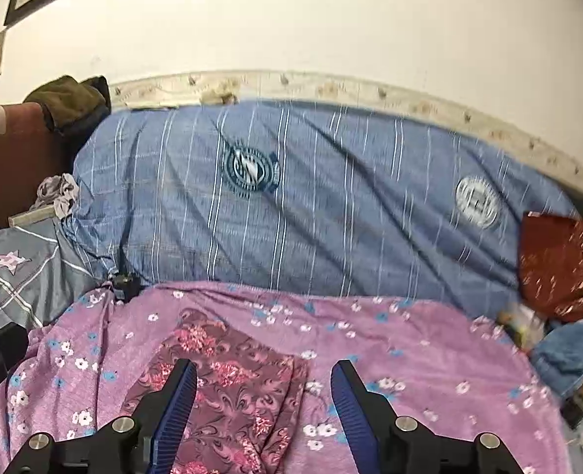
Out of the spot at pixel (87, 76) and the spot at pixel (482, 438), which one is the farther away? The spot at pixel (87, 76) lies farther out.
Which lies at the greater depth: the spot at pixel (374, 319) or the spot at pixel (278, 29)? It would be the spot at pixel (278, 29).
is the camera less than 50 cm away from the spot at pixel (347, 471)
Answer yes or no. Yes
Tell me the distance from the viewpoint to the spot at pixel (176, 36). It's about 79.2 cm away.
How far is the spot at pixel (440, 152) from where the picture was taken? It's roughly 63.4 cm from the lens.
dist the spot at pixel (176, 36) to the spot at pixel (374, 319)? That's roughly 101.5 cm.
